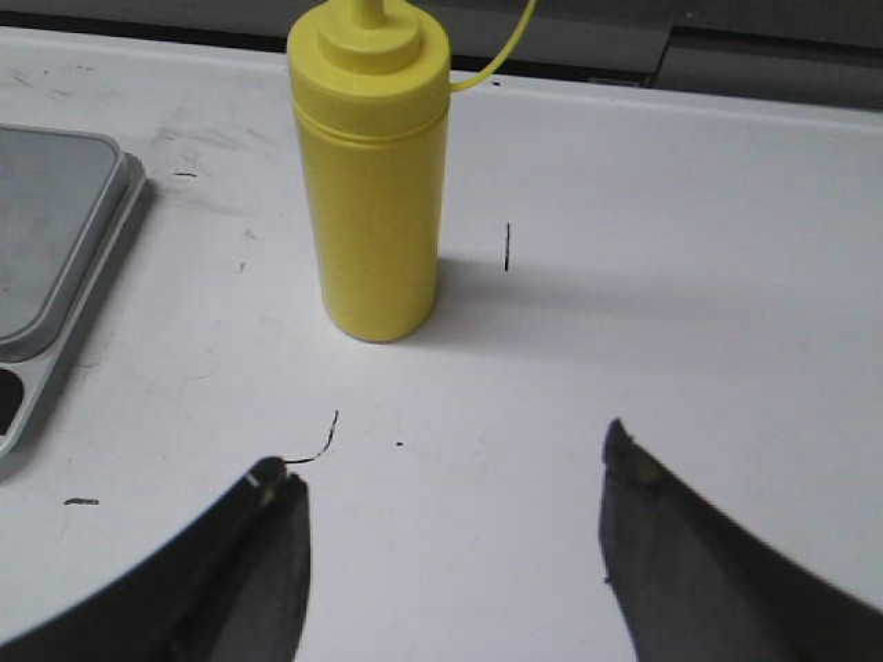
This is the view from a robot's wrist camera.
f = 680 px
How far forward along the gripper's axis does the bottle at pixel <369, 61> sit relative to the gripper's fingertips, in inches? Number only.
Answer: 6.1
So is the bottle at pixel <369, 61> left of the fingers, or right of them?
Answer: left
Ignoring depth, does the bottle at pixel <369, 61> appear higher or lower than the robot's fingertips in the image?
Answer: higher
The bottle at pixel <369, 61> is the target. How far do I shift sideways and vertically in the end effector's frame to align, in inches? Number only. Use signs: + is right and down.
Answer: [-1.1, -2.8]
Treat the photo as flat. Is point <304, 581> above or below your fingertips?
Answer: below
